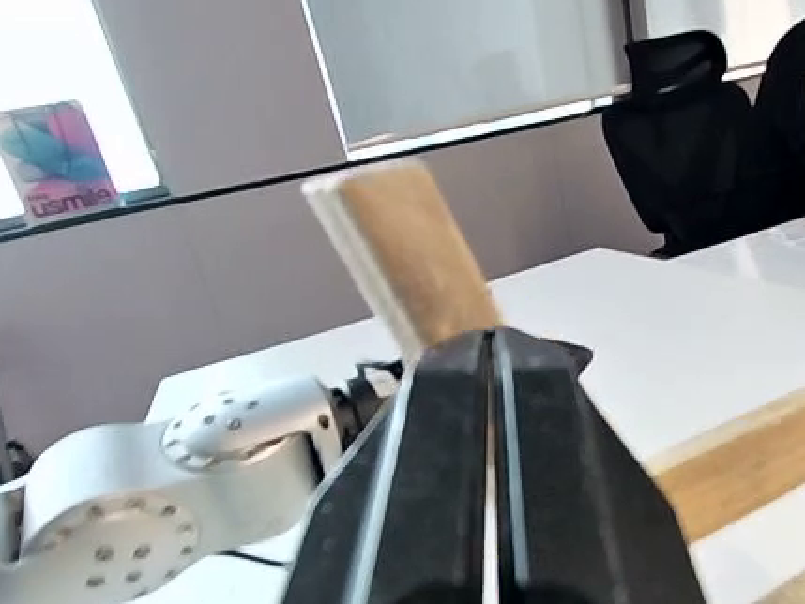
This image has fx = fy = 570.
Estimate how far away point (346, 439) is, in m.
0.262
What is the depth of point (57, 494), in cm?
20.9
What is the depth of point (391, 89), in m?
1.767
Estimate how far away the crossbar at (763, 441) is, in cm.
17.1
